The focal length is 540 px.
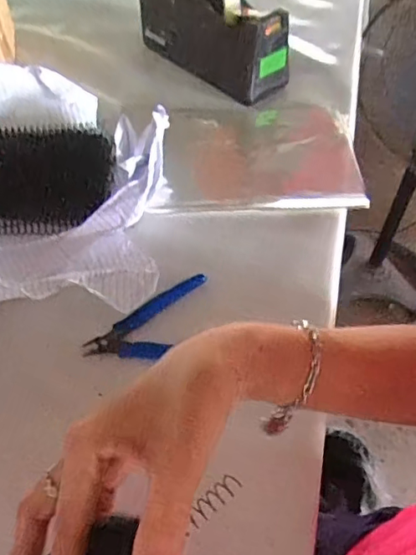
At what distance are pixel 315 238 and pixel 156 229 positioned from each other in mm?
154

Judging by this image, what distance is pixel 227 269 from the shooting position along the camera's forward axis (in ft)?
1.663

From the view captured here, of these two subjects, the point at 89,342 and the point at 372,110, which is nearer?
the point at 89,342

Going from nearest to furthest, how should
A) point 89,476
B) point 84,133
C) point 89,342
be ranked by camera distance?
point 89,476, point 89,342, point 84,133

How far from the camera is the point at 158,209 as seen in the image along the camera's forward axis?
0.551 metres

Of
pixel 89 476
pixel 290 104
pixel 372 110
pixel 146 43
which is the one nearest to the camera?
pixel 89 476

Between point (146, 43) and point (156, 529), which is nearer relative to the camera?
point (156, 529)

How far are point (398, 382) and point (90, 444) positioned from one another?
0.700 ft

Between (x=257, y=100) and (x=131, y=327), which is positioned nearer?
(x=131, y=327)

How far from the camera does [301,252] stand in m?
0.520

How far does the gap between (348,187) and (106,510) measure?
48.5 cm

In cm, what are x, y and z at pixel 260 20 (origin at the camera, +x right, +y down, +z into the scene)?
(6.0, -28.7, 63.4)

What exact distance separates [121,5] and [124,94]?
0.220m

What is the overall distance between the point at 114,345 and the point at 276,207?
0.719 feet

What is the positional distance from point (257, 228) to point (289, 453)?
226 mm

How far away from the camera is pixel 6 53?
66.7 cm

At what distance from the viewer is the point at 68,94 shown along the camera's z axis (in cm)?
58.8

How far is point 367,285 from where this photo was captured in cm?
141.6

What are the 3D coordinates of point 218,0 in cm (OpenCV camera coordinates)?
(1.3, -31.1, 63.8)

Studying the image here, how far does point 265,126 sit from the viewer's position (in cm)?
62.5

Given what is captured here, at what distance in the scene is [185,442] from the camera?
9.52 inches

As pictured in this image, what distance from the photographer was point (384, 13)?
87.9 cm

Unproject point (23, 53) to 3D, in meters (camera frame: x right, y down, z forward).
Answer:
(-0.236, -0.283, 0.714)
